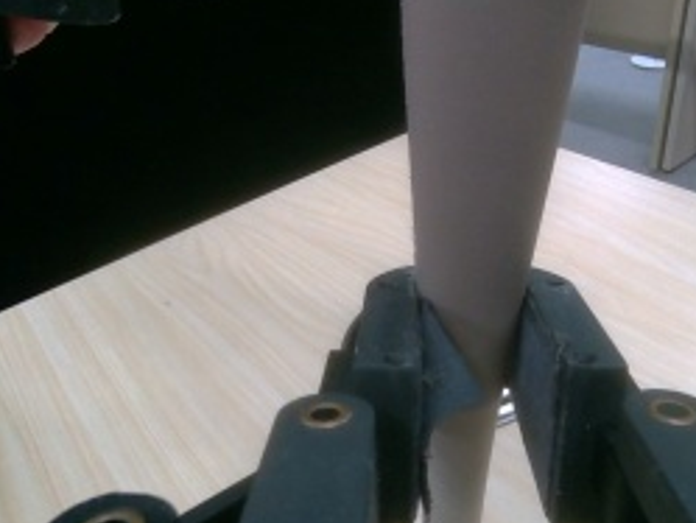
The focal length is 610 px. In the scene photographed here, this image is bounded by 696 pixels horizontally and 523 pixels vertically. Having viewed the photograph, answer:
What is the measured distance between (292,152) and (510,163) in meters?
1.14

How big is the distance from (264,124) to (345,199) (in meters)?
0.60

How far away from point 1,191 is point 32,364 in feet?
1.93

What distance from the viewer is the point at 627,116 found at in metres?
2.15

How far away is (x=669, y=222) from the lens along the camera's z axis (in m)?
0.47

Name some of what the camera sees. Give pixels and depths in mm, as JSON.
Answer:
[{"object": "spoon", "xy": [496, 110], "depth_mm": 60}]

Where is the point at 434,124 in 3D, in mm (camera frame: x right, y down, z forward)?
(9, -14, 64)

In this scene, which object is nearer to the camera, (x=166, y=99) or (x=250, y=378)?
(x=250, y=378)

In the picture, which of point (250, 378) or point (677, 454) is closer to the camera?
point (677, 454)

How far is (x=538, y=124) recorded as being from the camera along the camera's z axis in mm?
62

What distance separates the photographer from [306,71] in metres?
1.14

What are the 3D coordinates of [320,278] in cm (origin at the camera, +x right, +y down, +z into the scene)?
(-2.0, 1.3, 47.9)

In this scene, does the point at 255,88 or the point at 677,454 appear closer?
the point at 677,454

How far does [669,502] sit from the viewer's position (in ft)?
0.18

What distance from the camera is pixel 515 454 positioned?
1.051ft

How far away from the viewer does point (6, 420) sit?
1.323ft

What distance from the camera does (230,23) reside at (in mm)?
1031

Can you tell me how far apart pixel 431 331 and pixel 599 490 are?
30 millimetres
